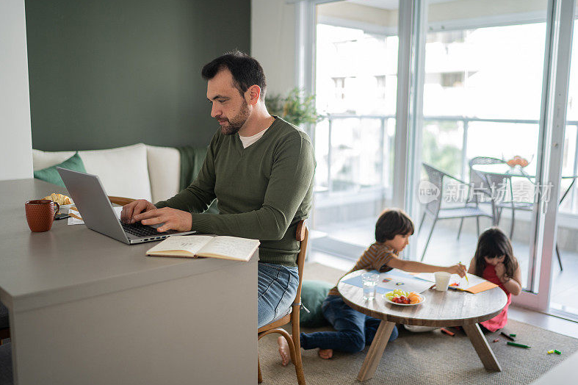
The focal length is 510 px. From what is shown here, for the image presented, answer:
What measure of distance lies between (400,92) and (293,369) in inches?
84.1

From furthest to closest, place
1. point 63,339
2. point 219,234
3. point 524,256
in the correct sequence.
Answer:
point 524,256
point 219,234
point 63,339

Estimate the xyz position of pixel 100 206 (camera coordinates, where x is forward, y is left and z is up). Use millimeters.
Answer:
(1353, 503, -36)

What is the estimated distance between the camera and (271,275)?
1816 mm

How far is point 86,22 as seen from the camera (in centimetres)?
358

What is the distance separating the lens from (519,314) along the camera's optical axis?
3.06 meters

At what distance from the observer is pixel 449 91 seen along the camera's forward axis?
3441 millimetres

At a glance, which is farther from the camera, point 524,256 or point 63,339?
point 524,256

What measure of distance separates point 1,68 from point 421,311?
2332mm

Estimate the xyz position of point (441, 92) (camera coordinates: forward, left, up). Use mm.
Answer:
(3474, -1047, 682)

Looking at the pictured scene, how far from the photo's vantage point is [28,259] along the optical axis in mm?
1205

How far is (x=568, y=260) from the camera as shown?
10.3ft

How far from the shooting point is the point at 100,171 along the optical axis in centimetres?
344

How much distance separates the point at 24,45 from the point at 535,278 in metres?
3.22

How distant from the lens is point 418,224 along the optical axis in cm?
373

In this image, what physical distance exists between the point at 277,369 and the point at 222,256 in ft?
4.25

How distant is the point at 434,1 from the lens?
3.44 metres

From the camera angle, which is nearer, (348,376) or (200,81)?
(348,376)

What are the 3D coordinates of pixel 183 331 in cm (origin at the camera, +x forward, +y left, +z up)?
(123, 26, -34)

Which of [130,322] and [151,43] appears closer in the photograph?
[130,322]

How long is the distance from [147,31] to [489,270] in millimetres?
2983

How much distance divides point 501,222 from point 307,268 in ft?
4.74

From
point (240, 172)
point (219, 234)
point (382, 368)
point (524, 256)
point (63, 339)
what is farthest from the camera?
point (524, 256)
